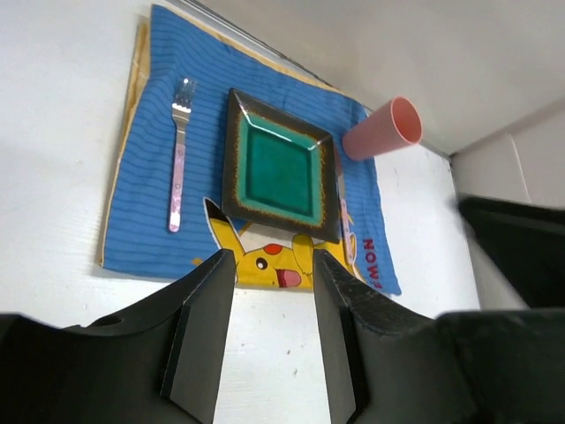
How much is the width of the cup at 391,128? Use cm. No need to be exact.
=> about 7 centimetres
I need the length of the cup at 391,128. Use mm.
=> about 141 millimetres
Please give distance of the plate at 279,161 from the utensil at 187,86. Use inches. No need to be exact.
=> about 7 inches
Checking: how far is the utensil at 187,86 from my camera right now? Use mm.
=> about 464 millimetres
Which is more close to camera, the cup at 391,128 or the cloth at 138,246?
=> the cloth
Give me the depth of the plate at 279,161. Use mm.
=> about 538 millimetres
